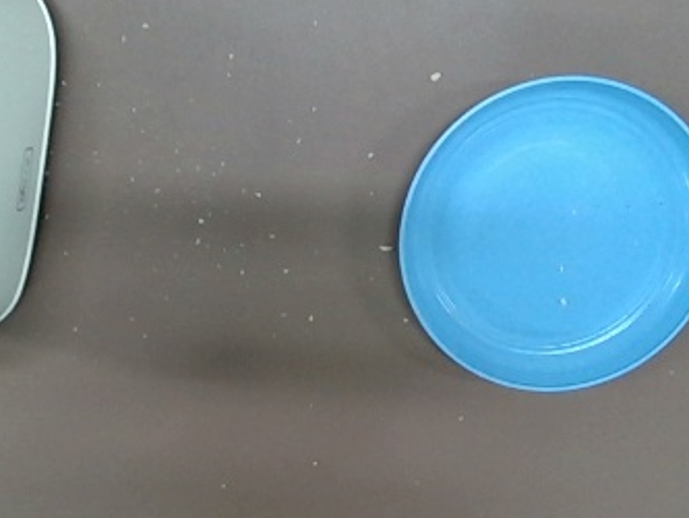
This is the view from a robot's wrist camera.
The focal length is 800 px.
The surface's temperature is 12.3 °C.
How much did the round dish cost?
I can't tell its price from the photo.

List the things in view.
blue plate, pale crumbs, silvery rounded-corner object, brownish-grey surface

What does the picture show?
A blue plate sits on a brownish-grey surface scattered with pale crumbs, with part of a silvery, rounded-corner object at the left edge.

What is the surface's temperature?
The surface's temperature is 12.3 °C.

Depth estimate for the blue plate at (559, 231), please. (Unit: inches)
20.2 inches.

Report the point-to-point distance between the point at (156, 50) and the blue plate at (559, 231). (Unit: inches)
10.8 inches.

